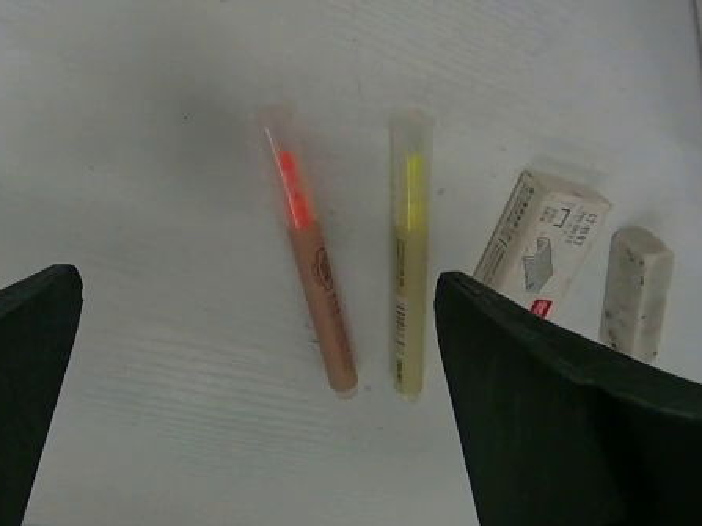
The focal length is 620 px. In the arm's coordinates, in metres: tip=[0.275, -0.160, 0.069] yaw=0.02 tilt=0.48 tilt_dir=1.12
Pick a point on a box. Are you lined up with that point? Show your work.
Box: pixel (553, 217)
Going straight down, the gripper lands at: (220, 190)
Error right in the picture ~ 0.111 m
Error up in the picture ~ -0.013 m
Picture right, in the arm's axes = (cos(yaw), sin(yaw)) = (cos(0.02), sin(0.02)) = (1.000, 0.020)
Picture up, in the arm's axes = (-sin(yaw), cos(yaw)) = (-0.020, 1.000)
Move = error right * picture right + error up * picture up = 0.111 * (1.000, 0.020) + (-0.013) * (-0.020, 1.000) = (0.111, -0.011) m
Target = tip + move = (0.275, -0.160) + (0.111, -0.011) = (0.386, -0.171) m
Length of the move = sqrt(0.111**2 + (-0.011)**2) = 0.112 m
Lined up (within 0.02 m)? 0.112 >= 0.02, so no
